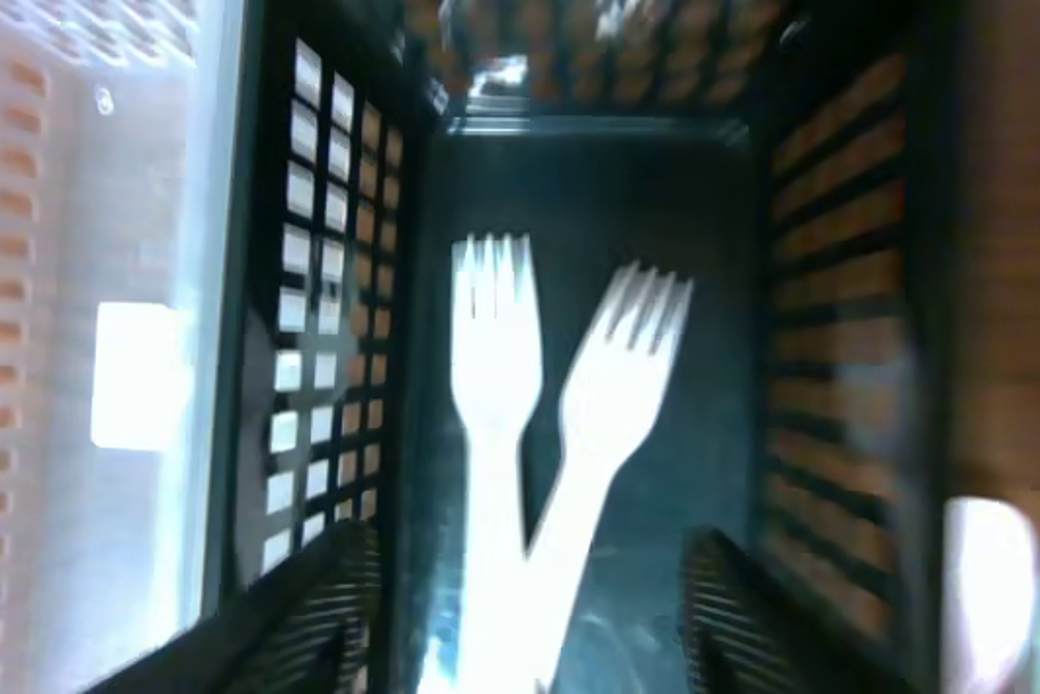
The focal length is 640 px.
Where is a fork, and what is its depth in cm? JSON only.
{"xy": [622, 362], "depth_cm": 18.2}
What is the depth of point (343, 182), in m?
0.157
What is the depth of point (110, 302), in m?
0.213
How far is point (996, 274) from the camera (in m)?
0.186
